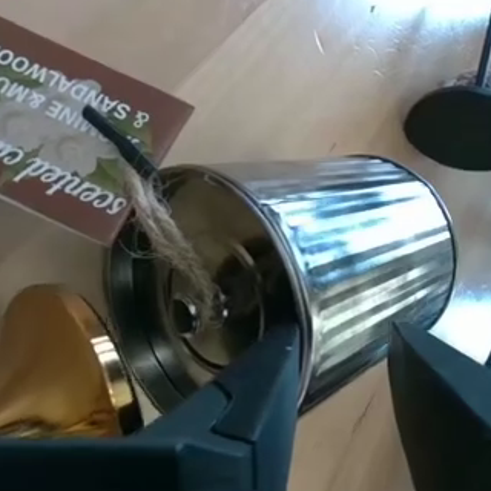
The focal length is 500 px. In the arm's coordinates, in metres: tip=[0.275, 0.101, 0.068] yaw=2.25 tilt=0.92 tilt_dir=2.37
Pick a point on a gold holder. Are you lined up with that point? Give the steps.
Gold holder: pixel (45, 375)
Spot straight below the gripper: (326, 337)
Error right in the image ≈ -0.046 m
Error up in the image ≈ -0.003 m
Image right, in the arm's axes = (cos(yaw), sin(yaw)) = (cos(2.25), sin(2.25)) = (-0.628, 0.778)
Image up, in the arm's axes = (-sin(yaw), cos(yaw)) = (-0.778, -0.628)
Move = error right * image right + error up * image up = -0.046 * (-0.628, 0.778) + (-0.003) * (-0.778, -0.628) = (0.031, -0.034) m
New position = tip + move = (0.275, 0.101) + (0.031, -0.034) = (0.306, 0.067) m
Length of the move = sqrt(0.031^2 + (-0.034)^2) = 0.046 m
Lined up (within 0.02 m)? 0.046 >= 0.02, so no
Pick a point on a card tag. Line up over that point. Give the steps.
Card tag: pixel (45, 120)
Spot straight below the gripper: (326, 337)
Error right in the image ≈ -0.031 m
Error up in the image ≈ 0.048 m
Image right, in the arm's axes = (cos(yaw), sin(yaw)) = (cos(2.25), sin(2.25)) = (-0.628, 0.778)
Image up, in the arm's axes = (-sin(yaw), cos(yaw)) = (-0.778, -0.628)
Move = error right * image right + error up * image up = -0.031 * (-0.628, 0.778) + 0.048 * (-0.778, -0.628) = (-0.018, -0.054) m
New position = tip + move = (0.275, 0.101) + (-0.018, -0.054) = (0.257, 0.047) m
Length of the move = sqrt((-0.018)^2 + (-0.054)^2) = 0.057 m
Lined up before the move (within 0.02 m)? 0.057 >= 0.02, so no
